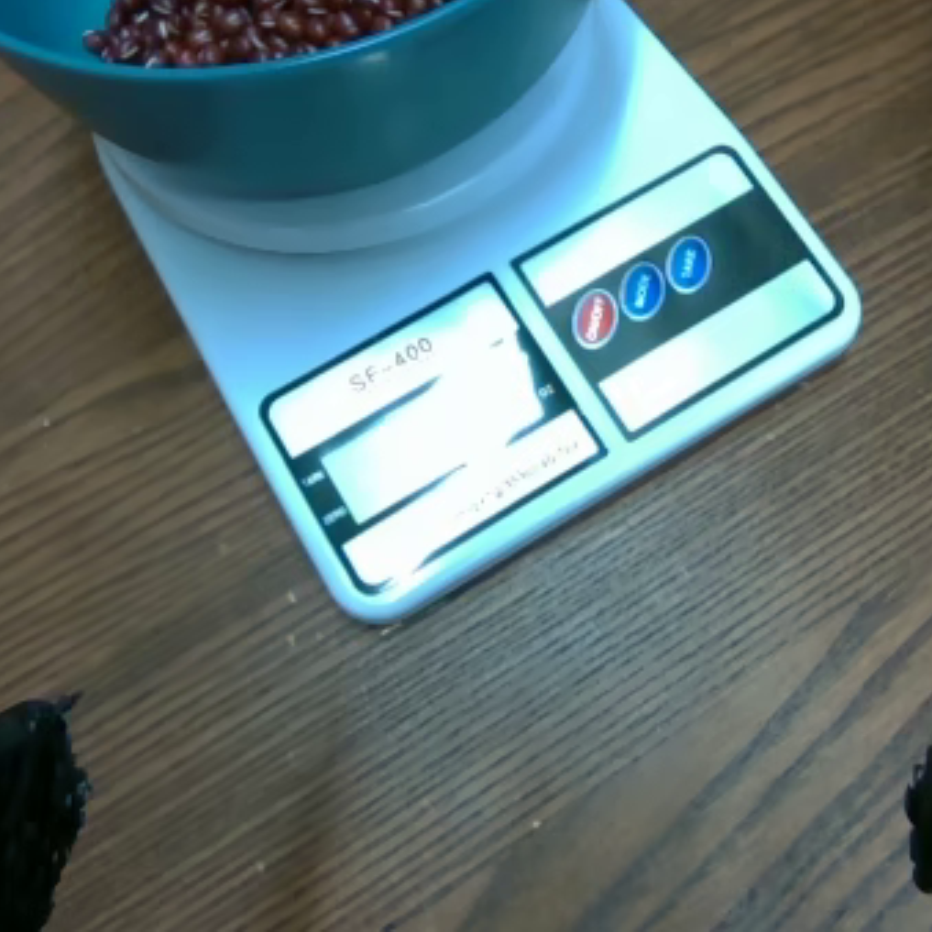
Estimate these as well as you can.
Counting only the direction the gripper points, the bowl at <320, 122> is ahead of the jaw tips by 11.0 cm.
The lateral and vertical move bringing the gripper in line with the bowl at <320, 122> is 3.7 cm left and 5.2 cm up.
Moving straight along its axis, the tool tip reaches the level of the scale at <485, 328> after 14.5 cm.
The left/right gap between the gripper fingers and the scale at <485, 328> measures 0.7 cm left.
